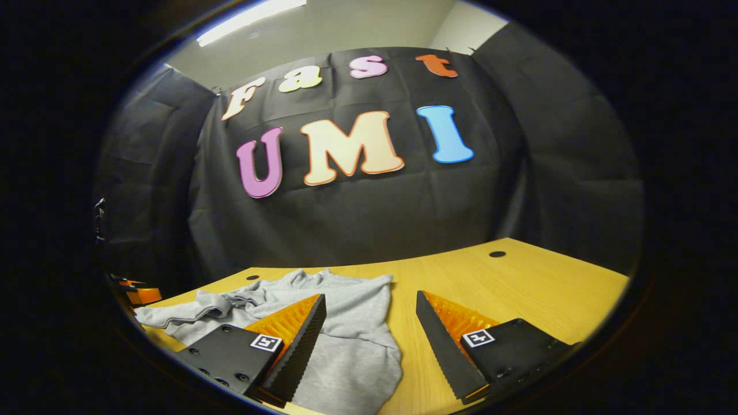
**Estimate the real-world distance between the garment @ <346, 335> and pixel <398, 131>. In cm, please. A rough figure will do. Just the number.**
74

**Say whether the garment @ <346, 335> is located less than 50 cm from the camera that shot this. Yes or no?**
Yes.

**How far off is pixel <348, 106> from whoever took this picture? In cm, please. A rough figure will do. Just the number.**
66

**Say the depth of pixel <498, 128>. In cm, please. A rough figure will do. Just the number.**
63

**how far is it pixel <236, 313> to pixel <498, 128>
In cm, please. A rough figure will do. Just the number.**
120

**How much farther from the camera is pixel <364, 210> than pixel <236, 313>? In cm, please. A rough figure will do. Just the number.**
42

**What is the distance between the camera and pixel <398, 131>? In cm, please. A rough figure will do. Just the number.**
66

